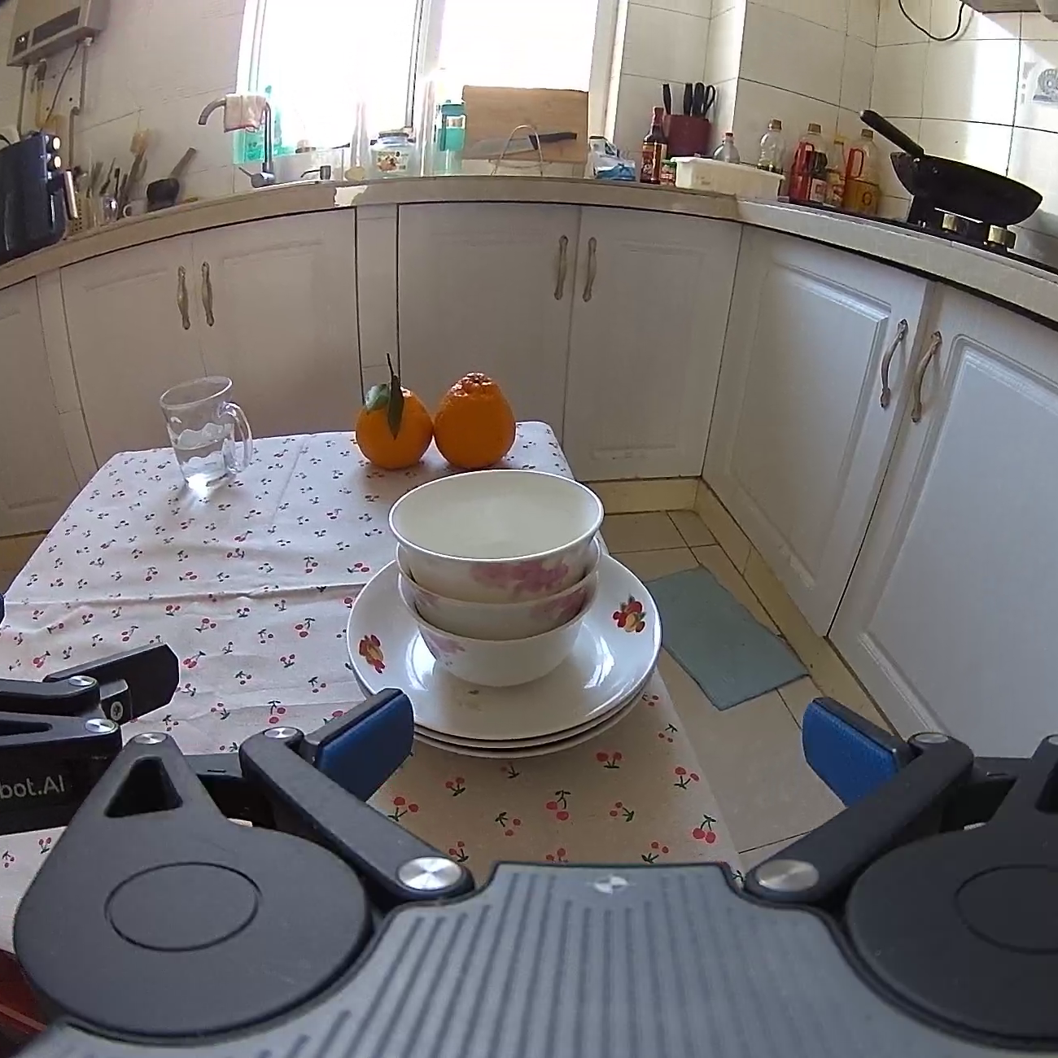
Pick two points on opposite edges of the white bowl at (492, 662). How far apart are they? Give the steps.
Actual size ≈ 7.8 cm
Edges: (430, 651), (577, 636)
Size in pixels = √((577 - 430)² + (651 - 636)²) = 148 px
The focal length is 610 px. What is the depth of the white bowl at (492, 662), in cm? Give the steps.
Depth = focal length · actual size / size in pixels = 610 · 7.8 / 148 = 32.1 cm
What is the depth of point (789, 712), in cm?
107.7
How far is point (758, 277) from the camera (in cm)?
118.7
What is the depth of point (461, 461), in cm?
57.5
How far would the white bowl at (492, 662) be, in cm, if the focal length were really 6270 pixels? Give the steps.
Depth = focal length · actual size / size in pixels = 6270 · 7.8 / 148 = 330.4 cm
